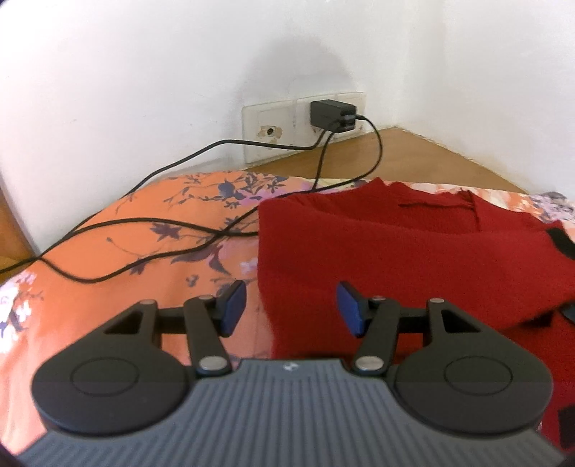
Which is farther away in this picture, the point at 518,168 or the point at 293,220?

The point at 518,168.

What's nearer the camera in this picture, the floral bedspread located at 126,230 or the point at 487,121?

The floral bedspread located at 126,230.

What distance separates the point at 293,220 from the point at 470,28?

About 54.9 cm.

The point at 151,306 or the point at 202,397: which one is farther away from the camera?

The point at 151,306.

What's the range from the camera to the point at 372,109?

About 52.2 cm.

